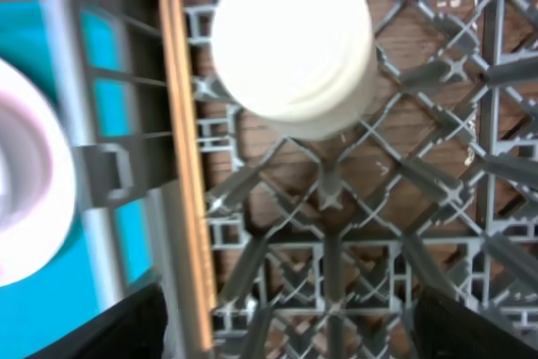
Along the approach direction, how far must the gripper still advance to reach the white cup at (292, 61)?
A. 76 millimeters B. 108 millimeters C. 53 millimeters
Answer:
C. 53 millimeters
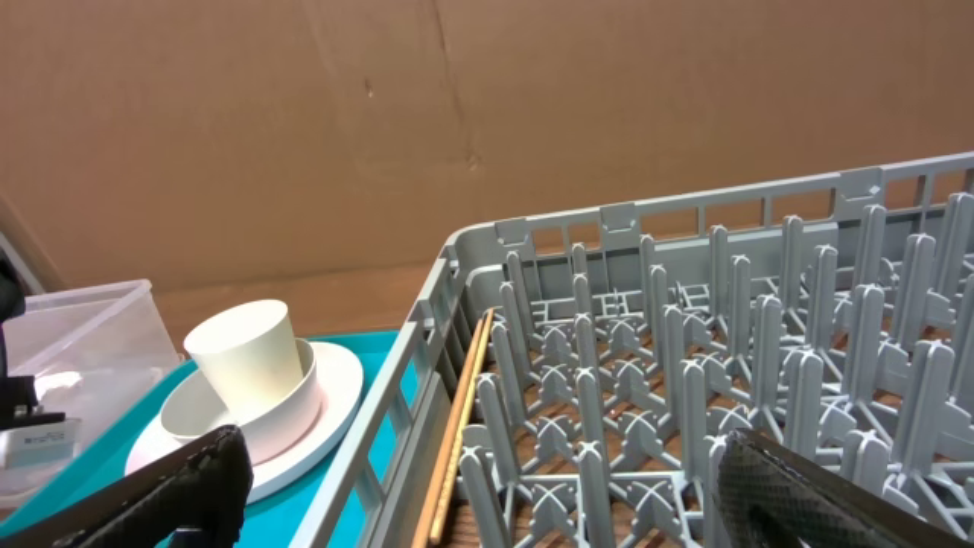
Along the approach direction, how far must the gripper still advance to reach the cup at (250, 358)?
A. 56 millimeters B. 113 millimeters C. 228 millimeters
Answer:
C. 228 millimeters
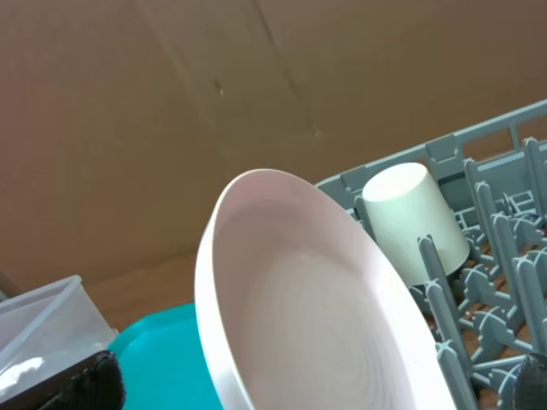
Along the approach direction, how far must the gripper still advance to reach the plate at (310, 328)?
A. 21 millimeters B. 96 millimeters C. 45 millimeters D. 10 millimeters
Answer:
B. 96 millimeters
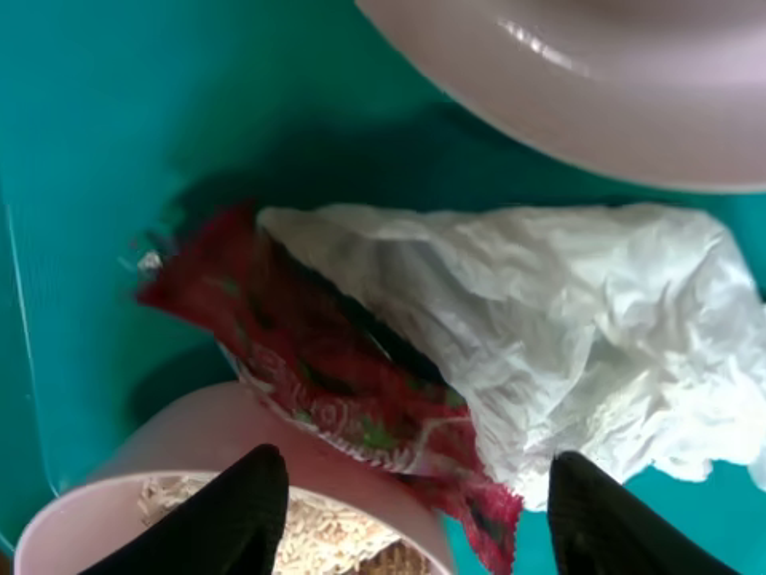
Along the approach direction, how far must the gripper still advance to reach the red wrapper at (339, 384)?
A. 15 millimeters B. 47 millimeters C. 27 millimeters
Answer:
C. 27 millimeters
